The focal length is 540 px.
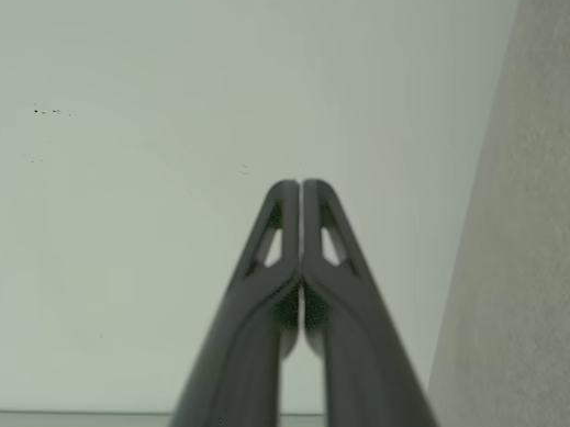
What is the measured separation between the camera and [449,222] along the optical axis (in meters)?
0.767

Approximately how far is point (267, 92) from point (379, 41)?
147mm

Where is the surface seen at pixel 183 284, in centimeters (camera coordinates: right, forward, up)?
(-16.1, 87.4, -11.2)

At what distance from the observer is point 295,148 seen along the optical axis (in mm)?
698

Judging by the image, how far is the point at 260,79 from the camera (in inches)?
25.05

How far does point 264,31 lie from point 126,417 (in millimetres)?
784

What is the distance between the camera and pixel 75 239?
0.818 meters

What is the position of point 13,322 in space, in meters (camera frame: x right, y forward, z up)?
(-0.467, 0.944, -0.186)

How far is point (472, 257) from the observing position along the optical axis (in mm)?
448

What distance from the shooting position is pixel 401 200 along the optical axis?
2.451 ft

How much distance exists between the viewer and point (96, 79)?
2.123 feet

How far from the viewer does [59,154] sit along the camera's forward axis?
0.721 meters

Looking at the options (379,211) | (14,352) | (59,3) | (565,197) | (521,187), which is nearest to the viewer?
(565,197)

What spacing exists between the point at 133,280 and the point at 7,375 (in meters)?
0.386

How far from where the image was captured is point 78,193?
76.2cm

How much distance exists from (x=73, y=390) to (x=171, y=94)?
68.8 cm

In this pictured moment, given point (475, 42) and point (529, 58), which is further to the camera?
point (475, 42)

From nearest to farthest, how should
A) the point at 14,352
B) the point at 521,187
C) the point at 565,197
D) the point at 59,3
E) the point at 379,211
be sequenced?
1. the point at 565,197
2. the point at 521,187
3. the point at 59,3
4. the point at 379,211
5. the point at 14,352

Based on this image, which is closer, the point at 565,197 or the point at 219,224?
the point at 565,197

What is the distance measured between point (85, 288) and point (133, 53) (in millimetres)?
432

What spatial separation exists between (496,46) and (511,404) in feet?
1.315

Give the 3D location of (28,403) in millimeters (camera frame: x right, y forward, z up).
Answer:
(-509, 1097, -375)

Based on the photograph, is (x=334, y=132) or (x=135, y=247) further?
(x=135, y=247)
